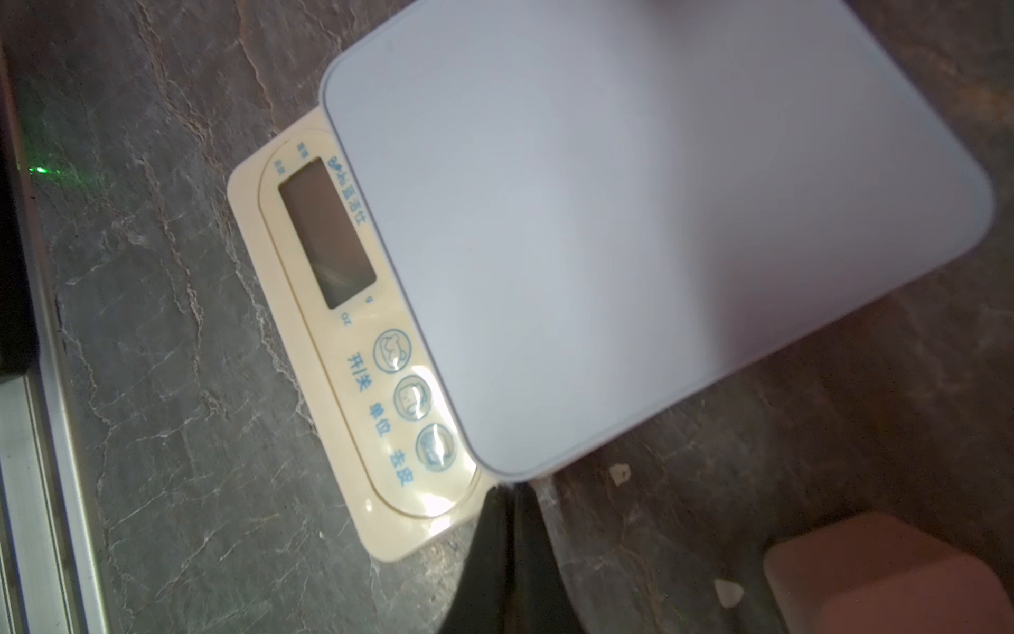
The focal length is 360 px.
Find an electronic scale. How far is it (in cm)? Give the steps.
Position in the image: (575, 199)
Endpoints: (285, 345), (866, 31)
Apparent size = √((866 - 285)² + (345 - 31)²) = 660 px
Real size ≈ 18.3 cm
Depth = focal length × real size / apparent size = 360 × 18.3 / 660 = 10.0 cm
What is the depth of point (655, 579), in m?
0.120
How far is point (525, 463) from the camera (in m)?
0.093
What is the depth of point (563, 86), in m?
0.096
